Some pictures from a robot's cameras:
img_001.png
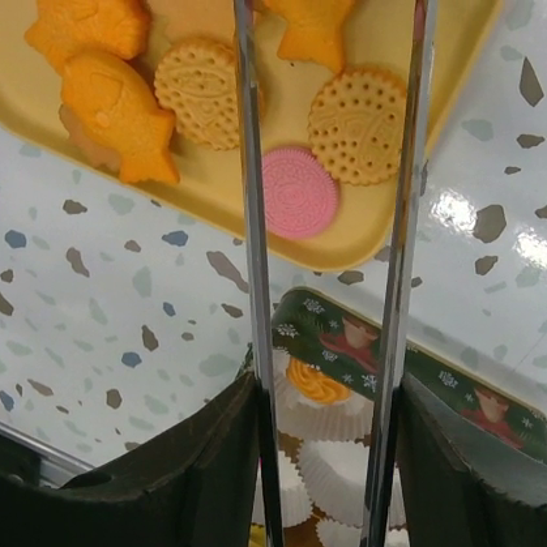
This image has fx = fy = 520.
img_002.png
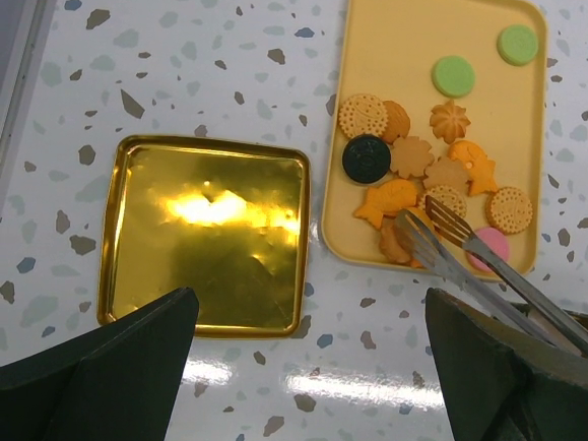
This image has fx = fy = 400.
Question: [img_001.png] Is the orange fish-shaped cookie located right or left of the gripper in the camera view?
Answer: left

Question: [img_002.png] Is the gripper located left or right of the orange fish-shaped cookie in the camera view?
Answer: left

